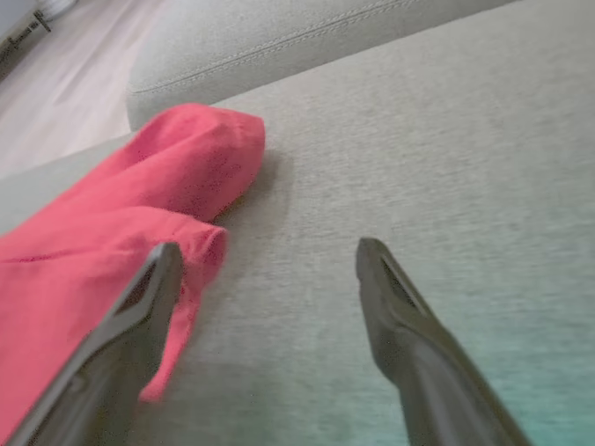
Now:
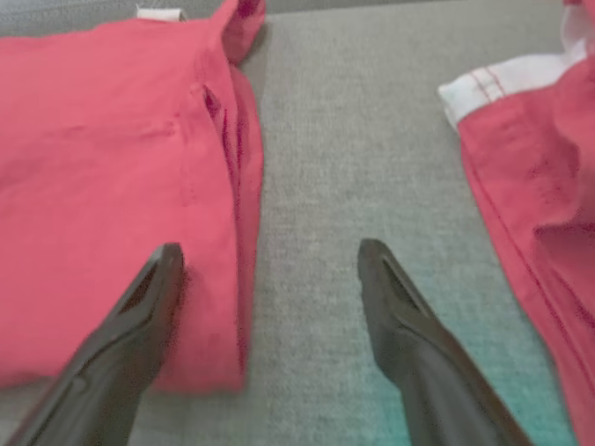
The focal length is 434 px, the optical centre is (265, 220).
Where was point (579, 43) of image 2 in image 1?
out of view
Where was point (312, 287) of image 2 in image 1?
out of view
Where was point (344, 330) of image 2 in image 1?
out of view
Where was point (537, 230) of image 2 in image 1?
out of view
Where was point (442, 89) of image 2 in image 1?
out of view
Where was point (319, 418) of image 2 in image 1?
out of view
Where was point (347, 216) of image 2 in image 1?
out of view
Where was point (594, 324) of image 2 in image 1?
out of view
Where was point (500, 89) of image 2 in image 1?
out of view
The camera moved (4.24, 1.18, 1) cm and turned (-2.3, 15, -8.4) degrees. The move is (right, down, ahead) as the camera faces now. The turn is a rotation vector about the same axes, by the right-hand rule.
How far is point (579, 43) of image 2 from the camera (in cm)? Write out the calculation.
In image 1: out of view, so can't triangulate
Estimated depth ≈ 12.9 cm
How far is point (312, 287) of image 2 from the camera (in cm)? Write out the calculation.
In image 1: out of view, so can't triangulate
Estimated depth ≈ 11.4 cm
